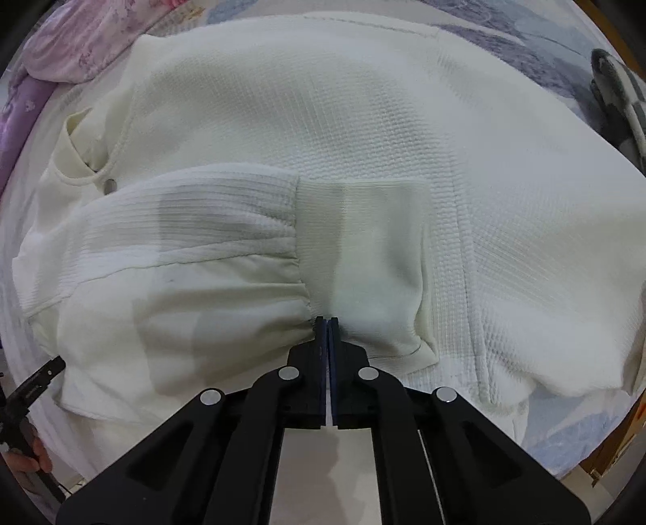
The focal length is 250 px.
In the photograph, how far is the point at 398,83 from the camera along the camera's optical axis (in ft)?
0.351

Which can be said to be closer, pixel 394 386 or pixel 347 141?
pixel 394 386

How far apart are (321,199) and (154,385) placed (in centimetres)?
14.1

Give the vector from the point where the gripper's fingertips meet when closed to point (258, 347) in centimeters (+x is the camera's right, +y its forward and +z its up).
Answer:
(-3.2, -1.7, -0.4)

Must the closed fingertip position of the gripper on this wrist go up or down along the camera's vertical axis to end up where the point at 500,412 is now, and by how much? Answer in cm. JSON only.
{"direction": "down", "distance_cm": 5.8}

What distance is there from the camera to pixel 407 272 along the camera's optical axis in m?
0.109

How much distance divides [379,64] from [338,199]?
90 millimetres

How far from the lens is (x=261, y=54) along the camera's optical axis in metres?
0.111

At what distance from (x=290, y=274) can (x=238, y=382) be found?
65 mm

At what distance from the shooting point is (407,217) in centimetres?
10.8

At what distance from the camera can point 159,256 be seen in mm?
109

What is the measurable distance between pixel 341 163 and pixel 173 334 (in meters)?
0.121

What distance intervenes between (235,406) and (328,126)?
0.126 m

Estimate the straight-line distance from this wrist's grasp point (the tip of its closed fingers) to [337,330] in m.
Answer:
0.028

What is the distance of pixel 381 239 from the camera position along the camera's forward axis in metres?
0.110

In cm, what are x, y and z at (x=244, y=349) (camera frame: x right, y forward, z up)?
(-3.8, 11.1, -4.2)

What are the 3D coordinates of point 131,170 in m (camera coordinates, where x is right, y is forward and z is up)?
(-0.131, 0.124, 0.063)

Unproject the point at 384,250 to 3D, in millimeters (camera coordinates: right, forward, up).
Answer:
(28, 110, 6)

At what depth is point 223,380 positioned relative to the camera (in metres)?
0.115

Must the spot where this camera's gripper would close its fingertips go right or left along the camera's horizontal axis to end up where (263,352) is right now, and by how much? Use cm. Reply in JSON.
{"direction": "left", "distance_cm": 3.0}

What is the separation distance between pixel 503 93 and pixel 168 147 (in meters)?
0.216

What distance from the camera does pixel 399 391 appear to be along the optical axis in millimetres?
67

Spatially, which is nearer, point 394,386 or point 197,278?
point 394,386

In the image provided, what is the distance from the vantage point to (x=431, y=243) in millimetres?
108
